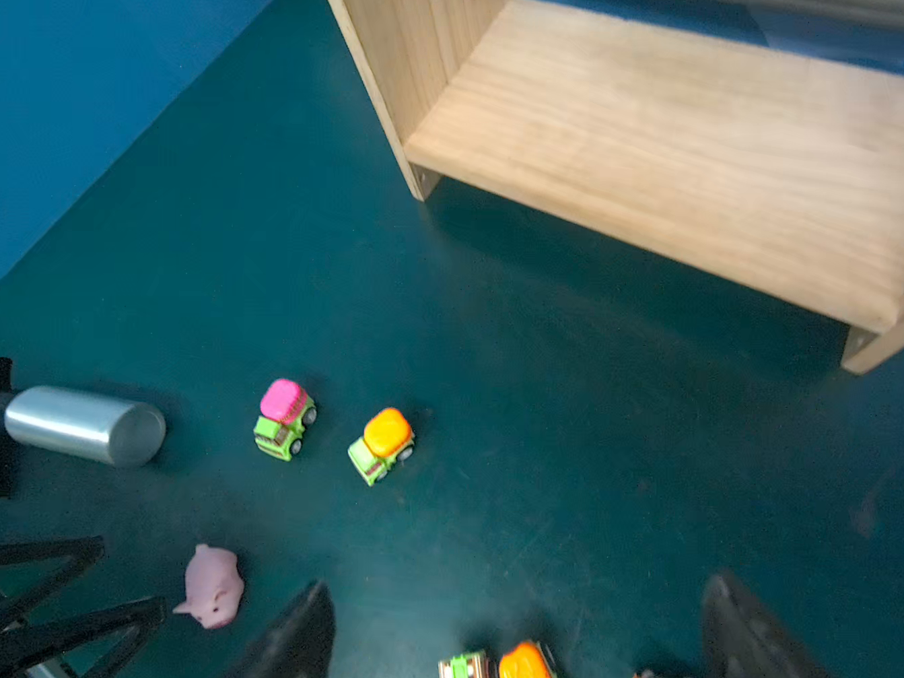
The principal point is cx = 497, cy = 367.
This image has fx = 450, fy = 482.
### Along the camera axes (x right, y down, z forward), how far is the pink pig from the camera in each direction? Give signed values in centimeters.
[-19.5, 15.0, 30.0]

